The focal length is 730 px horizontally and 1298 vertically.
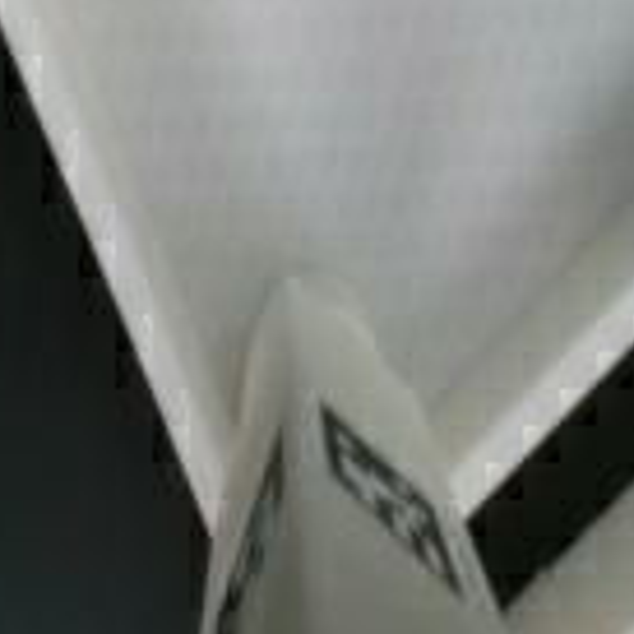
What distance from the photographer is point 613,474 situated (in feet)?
0.610

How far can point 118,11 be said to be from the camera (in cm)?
16.6

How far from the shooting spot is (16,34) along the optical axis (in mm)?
138

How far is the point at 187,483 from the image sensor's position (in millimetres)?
182

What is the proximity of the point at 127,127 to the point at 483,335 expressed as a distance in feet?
0.293

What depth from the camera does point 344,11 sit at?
0.168 meters

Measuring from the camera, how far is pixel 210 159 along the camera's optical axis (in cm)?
17.1

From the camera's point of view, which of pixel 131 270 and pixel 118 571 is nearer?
pixel 131 270

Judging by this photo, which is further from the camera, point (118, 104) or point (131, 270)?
point (118, 104)

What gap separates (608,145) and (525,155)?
0.77 inches

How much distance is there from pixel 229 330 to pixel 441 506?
0.077 m

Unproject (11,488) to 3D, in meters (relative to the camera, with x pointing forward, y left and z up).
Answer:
(0.180, 0.076, -0.024)

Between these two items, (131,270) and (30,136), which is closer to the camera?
(131,270)

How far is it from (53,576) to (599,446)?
0.139m

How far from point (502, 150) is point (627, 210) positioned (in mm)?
31

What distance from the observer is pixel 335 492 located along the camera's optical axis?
0.086m

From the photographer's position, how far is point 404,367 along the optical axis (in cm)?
17.9

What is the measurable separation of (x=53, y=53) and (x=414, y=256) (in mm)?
84

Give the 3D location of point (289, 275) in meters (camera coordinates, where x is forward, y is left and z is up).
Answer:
(0.170, 0.006, 0.005)

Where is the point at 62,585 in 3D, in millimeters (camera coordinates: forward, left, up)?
(184, 64, -38)

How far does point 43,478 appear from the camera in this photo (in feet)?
0.591
